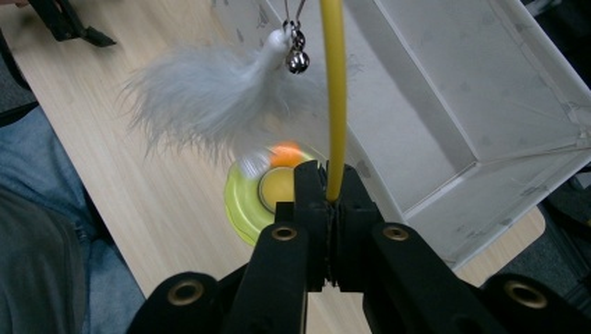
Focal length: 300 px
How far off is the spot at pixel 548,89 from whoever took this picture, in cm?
37.0 cm.

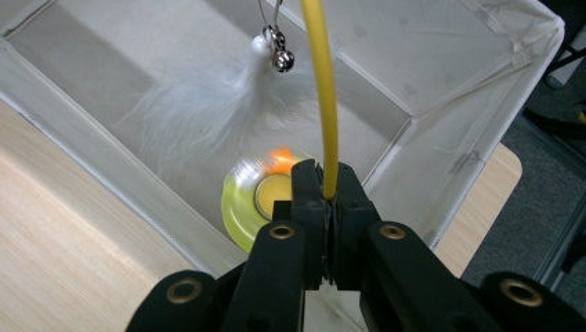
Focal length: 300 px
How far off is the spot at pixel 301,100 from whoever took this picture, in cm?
37.5 cm.

